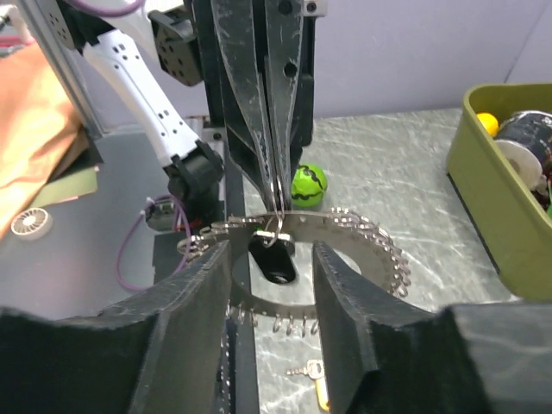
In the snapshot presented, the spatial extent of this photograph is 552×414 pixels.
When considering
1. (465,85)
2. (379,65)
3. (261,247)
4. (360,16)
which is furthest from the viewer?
(465,85)

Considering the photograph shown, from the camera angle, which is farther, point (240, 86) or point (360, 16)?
point (360, 16)

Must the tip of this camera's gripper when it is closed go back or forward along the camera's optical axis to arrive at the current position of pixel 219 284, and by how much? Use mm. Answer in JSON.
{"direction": "back", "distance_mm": 30}

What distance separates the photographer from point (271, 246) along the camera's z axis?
17.8 centimetres

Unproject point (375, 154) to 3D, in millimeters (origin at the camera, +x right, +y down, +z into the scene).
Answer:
(208, -112, 754)

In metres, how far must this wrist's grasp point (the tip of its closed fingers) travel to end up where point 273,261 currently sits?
0.035

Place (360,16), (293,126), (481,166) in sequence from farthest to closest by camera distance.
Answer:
(360,16)
(481,166)
(293,126)

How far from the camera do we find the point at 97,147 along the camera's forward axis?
772mm

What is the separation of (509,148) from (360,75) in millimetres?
389

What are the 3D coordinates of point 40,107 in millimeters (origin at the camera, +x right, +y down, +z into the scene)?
(-535, -217, 741)

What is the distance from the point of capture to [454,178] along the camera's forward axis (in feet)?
2.212

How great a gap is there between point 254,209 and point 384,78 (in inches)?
18.18

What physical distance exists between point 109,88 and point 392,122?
25.94 inches

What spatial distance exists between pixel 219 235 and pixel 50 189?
0.667 m

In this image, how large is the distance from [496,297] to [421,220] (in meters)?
0.175

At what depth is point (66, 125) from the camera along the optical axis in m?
0.750

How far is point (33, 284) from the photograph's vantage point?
55.4cm

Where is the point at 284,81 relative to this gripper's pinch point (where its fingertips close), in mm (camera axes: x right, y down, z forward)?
(6, -88, 40)

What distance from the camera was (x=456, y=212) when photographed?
647 mm

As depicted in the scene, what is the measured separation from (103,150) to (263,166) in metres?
0.711

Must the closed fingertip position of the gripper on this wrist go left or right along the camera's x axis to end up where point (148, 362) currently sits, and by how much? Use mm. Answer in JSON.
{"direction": "left", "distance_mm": 18}

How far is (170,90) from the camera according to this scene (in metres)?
0.782

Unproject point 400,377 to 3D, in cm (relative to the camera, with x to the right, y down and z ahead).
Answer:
(1.6, 2.4, 4.6)

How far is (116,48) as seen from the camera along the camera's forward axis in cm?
46.5

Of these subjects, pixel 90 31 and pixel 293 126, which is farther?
pixel 90 31

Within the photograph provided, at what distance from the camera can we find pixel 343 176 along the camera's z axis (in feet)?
2.336

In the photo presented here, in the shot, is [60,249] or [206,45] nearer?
[206,45]
